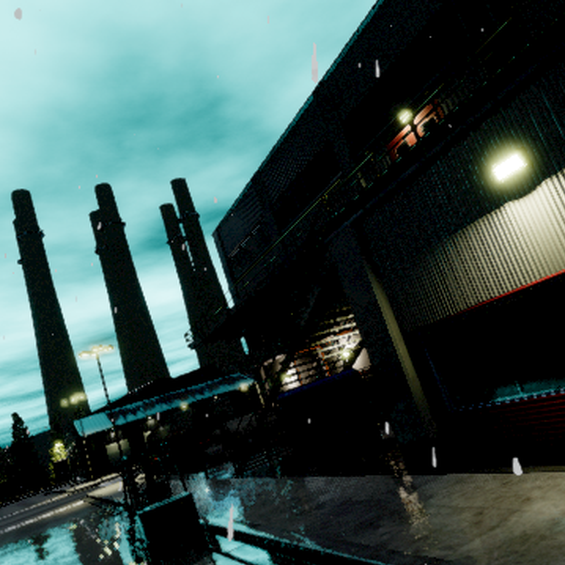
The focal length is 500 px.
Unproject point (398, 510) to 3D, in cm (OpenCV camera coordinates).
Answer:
(171, 333, 730)

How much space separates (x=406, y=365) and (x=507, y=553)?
4802mm

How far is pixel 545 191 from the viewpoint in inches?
264

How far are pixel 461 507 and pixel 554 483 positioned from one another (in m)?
1.18

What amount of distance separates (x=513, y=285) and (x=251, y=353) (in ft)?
84.1

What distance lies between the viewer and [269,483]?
13.7 meters

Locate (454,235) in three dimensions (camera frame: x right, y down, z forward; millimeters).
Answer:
(2797, -771, 8152)

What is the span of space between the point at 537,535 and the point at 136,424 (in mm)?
70942

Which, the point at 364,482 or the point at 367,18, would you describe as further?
the point at 367,18

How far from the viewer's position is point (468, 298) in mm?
8117

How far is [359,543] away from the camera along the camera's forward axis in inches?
251

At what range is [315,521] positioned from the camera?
826 cm

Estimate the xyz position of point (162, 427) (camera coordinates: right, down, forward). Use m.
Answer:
(-14.12, 17.13, 59.79)

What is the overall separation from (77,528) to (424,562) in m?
20.1

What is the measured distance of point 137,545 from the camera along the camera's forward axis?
33.6 feet

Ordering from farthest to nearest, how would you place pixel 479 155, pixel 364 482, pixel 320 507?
pixel 364 482
pixel 320 507
pixel 479 155

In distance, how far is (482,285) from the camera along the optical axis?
7839 millimetres

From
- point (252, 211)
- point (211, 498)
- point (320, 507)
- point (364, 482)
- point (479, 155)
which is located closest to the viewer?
point (479, 155)

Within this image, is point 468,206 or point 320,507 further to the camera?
point 320,507

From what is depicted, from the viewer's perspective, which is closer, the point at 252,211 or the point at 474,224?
the point at 474,224

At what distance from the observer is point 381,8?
63.4 feet

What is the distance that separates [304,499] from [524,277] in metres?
6.22

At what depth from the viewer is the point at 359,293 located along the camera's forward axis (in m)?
10.2
